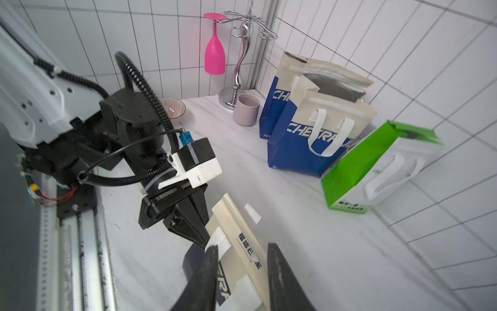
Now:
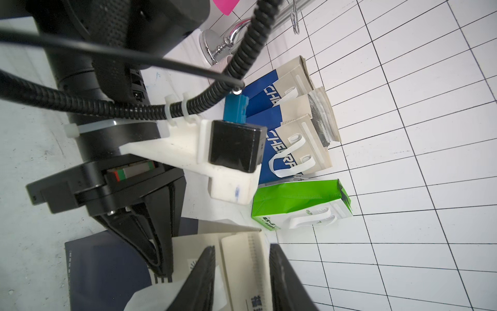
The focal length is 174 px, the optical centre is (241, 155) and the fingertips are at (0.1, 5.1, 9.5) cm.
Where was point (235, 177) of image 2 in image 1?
[194, 171]
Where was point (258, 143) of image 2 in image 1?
[199, 146]
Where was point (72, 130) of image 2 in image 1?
[144, 189]
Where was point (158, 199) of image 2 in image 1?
[185, 205]
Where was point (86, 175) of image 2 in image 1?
[145, 202]
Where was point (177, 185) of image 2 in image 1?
[194, 195]
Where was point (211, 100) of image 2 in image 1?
[171, 143]
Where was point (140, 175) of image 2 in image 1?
[169, 195]
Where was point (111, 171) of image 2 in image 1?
[155, 197]
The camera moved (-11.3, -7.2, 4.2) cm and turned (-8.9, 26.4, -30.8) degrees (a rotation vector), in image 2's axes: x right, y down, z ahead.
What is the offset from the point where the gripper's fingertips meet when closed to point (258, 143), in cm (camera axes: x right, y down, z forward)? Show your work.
Match in image 1: (199, 146)
Lens distortion: small
With the camera's turn undone = (199, 146) rotated by (8.9, -26.4, 30.8) degrees = (120, 62)
Shift in x = 120 - 258 = -138 px
Pixels from centre = 120 - 241 = -121 px
Depth = (focal length * move right - pixels from centre * move ahead) / shift = (174 * (-11.3) - (-121) * 4.2) / (-138) = (-1966.2 - (-508.2)) / (-138) = -1458 / (-138) = 10.6 cm
Right of the camera = (x - centre x) * depth / focal length = (258 - 241) * 10.6 / 174 = 1.0 cm
Down from the camera = (y - centre y) * depth / focal length = (143 - 155) * 10.6 / 174 = -0.7 cm
From the fingertips = (right, down, depth) - fingertips = (1.0, -0.7, 10.6) - (0.1, 5.1, 9.5) = (0.9, -5.8, 1.1) cm
Is that point where the fingertips would close? no
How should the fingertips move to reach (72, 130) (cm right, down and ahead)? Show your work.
Match in image 1: (144, 189)
Lens distortion: small
With the camera's turn undone = (144, 189) rotated by (8.9, -26.4, 30.8) degrees = (-8, 59)
Shift in x = -8 - 72 = -80 px
Pixels from centre = -8 - 241 = -249 px
Depth = (focal length * move right - pixels from centre * move ahead) / shift = (174 * (-11.3) - (-249) * 4.2) / (-80) = (-1966.2 - (-1045.8)) / (-80) = -920.4 / (-80) = 11.5 cm
Right of the camera = (x - centre x) * depth / focal length = (72 - 241) * 11.5 / 174 = -11.2 cm
Down from the camera = (y - centre y) * depth / focal length = (130 - 155) * 11.5 / 174 = -1.7 cm
From the fingertips = (right, down, depth) - fingertips = (-11.2, -1.7, 11.5) - (0.1, 5.1, 9.5) = (-11.3, -6.8, 2.0) cm
Is that point where the fingertips would close? no
